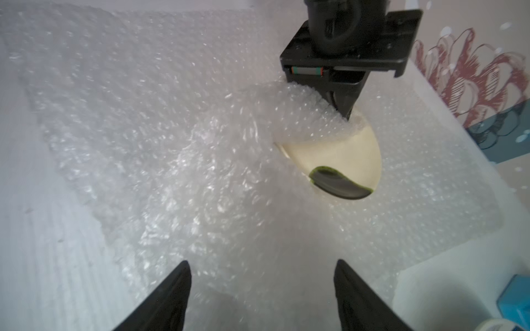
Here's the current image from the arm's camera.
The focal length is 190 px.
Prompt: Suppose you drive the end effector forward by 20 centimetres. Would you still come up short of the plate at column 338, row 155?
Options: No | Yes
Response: No

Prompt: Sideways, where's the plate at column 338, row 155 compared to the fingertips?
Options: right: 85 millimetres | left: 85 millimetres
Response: right: 85 millimetres

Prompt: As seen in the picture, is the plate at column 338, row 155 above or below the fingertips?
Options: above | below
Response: above

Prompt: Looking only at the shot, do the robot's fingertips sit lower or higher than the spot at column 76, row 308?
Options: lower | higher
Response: higher

